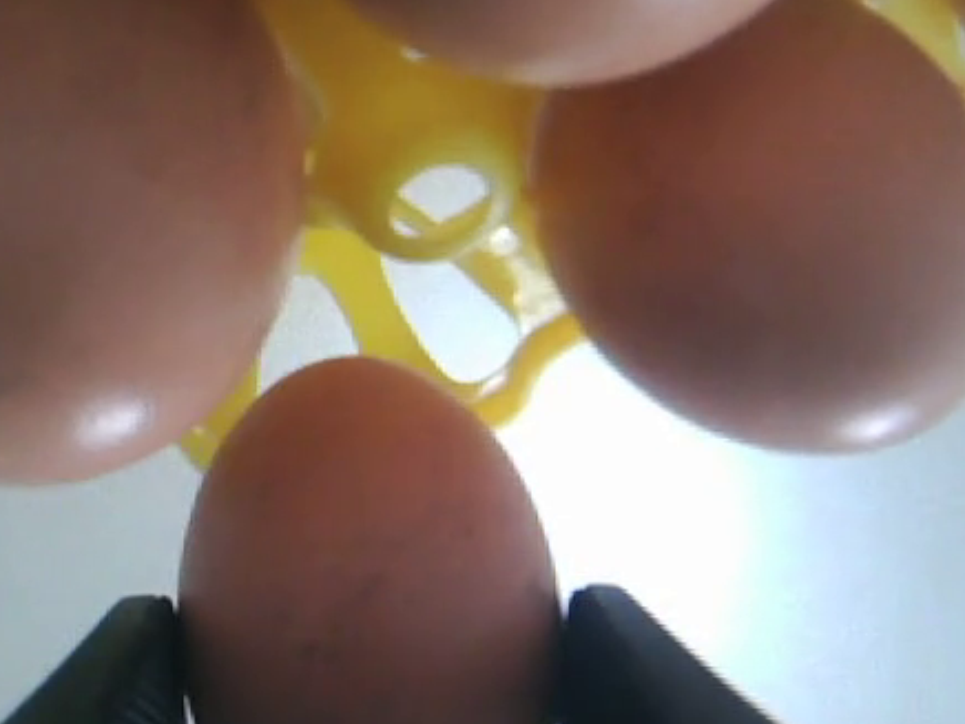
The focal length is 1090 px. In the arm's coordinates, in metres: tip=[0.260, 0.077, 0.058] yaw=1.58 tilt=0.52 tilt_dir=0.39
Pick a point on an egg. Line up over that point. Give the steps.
Egg: pixel (372, 678)
Where the gripper would land: (369, 675)
Error right in the image ~ -0.003 m
Error up in the image ~ 0.019 m
Image right, in the arm's axes = (cos(yaw), sin(yaw)) = (cos(1.58), sin(1.58)) = (-0.009, 1.000)
Image up, in the arm's axes = (-sin(yaw), cos(yaw)) = (-1.000, -0.009)
Move = error right * image right + error up * image up = -0.003 * (-0.009, 1.000) + 0.019 * (-1.000, -0.009) = (-0.019, -0.003) m
Goal = tip + move = (0.260, 0.077) + (-0.019, -0.003) = (0.241, 0.074) m
Length of the move = sqrt((-0.019)**2 + (-0.003)**2) = 0.019 m
Lined up before the move (within 0.02 m)? 0.019 < 0.02, so yes
